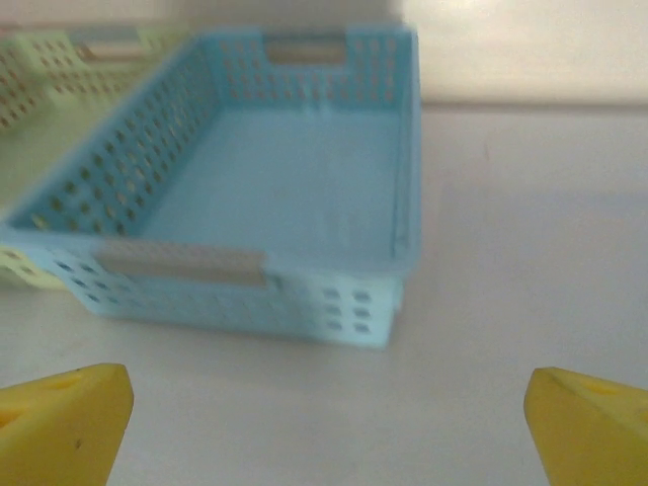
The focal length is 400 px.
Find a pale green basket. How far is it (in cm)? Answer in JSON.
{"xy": [64, 78], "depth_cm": 45.2}
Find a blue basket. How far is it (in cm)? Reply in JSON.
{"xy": [244, 197], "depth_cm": 32.3}
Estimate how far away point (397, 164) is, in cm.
33.4
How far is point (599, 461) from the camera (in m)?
0.071
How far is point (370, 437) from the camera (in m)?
0.194
